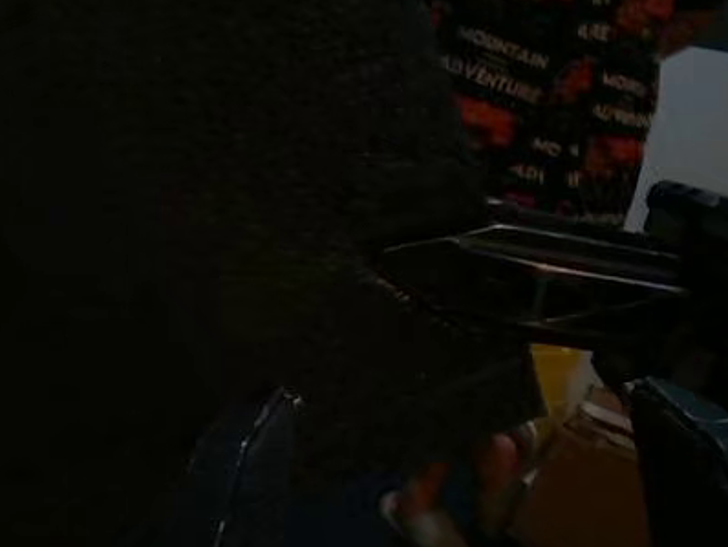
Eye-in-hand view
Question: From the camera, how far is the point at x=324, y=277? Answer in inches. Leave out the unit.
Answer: 6.6

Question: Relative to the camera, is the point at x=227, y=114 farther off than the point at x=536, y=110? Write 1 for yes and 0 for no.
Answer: 0

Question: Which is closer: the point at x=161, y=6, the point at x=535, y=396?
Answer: point at x=161, y=6

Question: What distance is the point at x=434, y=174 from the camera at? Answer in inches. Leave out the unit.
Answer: 6.4

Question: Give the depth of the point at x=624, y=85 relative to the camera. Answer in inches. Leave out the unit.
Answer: 37.1

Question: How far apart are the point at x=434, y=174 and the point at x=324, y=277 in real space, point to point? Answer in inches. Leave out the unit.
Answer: 1.3

